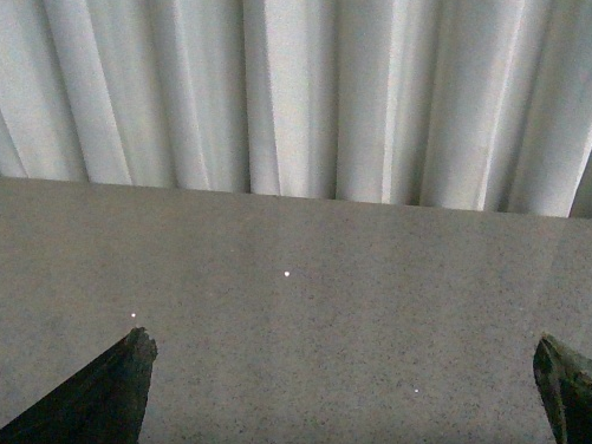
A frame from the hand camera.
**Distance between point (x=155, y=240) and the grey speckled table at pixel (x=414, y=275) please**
33.3 centimetres

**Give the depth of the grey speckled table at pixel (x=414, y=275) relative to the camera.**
54.8 centimetres

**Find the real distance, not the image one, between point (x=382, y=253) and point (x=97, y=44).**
46.9 centimetres

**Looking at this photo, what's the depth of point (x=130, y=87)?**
67.6 centimetres

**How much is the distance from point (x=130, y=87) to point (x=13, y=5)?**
17.4 centimetres

